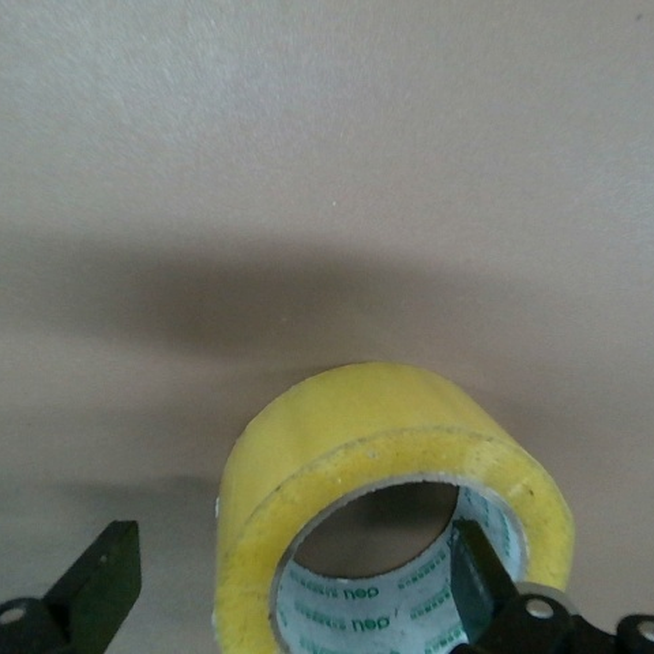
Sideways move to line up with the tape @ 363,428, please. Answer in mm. right: 19 mm
